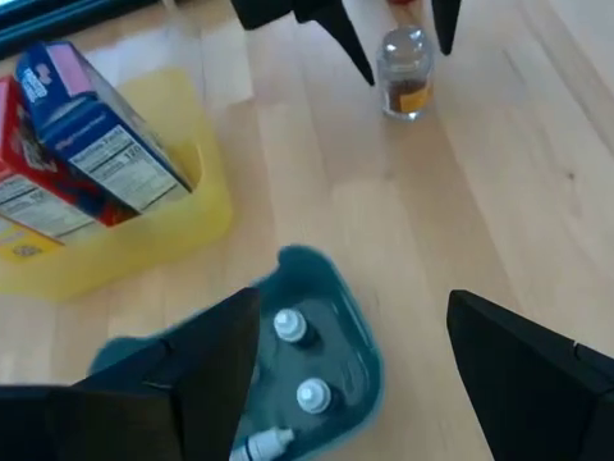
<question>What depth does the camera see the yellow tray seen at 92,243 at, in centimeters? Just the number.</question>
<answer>27.2</answer>
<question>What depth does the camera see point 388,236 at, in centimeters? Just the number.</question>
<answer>28.7</answer>
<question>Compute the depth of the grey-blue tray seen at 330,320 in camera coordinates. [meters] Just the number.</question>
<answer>0.268</answer>
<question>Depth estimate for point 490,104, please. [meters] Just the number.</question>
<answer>0.311</answer>
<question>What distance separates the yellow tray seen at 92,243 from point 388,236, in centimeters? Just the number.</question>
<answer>19.7</answer>
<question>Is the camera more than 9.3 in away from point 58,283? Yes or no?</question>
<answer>Yes.</answer>
